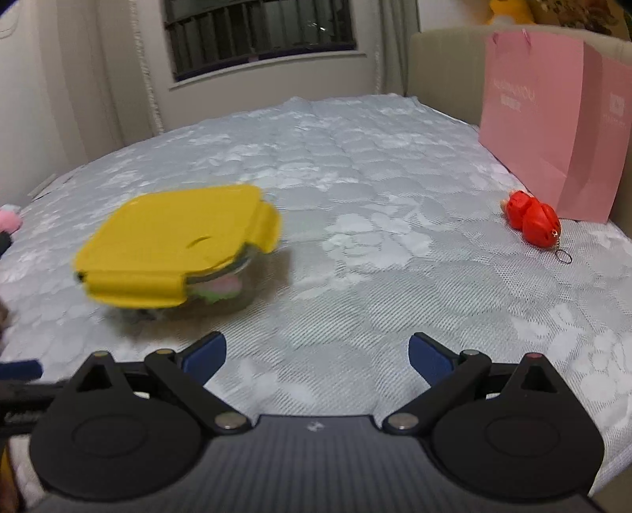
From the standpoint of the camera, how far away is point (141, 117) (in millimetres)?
1708

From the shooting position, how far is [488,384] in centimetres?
7.8

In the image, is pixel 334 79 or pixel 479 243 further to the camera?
pixel 334 79

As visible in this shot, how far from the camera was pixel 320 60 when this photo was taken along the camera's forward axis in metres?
1.725

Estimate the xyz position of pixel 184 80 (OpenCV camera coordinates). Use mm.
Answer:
(-980, -1388, 1693)

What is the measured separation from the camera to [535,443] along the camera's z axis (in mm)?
39

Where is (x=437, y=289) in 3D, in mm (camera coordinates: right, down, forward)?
(109, 20, 250)

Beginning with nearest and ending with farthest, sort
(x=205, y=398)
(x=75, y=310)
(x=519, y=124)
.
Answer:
(x=205, y=398)
(x=75, y=310)
(x=519, y=124)

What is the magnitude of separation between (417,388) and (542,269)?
0.202 metres

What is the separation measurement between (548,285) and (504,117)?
363 mm

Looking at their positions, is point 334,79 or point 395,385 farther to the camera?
point 334,79

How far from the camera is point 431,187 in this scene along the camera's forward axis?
15.76 inches

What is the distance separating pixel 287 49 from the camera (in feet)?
5.580

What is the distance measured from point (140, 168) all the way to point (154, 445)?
89.9 cm

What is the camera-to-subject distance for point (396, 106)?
907 mm

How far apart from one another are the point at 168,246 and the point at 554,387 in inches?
10.77

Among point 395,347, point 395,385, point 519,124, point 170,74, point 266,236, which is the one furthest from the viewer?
point 170,74

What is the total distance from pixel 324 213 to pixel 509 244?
232 millimetres

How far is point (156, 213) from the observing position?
0.282 metres

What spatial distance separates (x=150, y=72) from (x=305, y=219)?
2.232 meters

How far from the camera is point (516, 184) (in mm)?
390

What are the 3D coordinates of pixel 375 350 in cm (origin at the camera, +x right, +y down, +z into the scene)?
(4.4, 6.2, 21.1)

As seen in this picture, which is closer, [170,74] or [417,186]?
[417,186]
